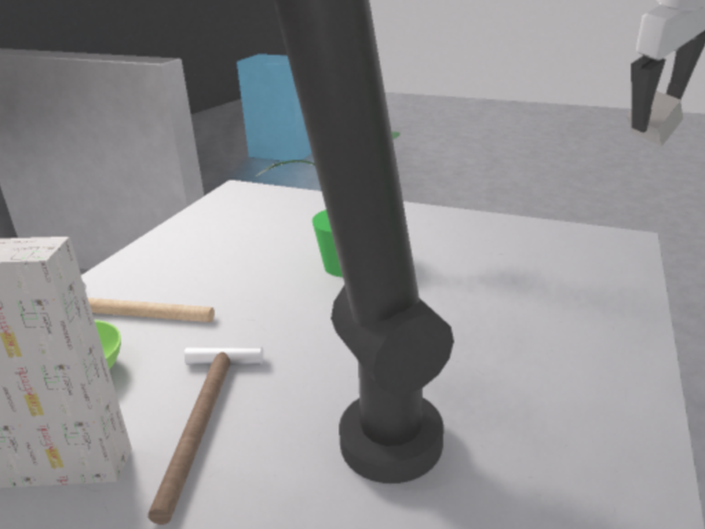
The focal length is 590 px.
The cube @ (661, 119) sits 66.4 centimetres from the camera.
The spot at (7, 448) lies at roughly 67.6 centimetres from the camera.
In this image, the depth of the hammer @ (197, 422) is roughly 74.8 centimetres.
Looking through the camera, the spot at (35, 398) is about 64.1 centimetres away.
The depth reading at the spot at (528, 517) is 63.2 centimetres.
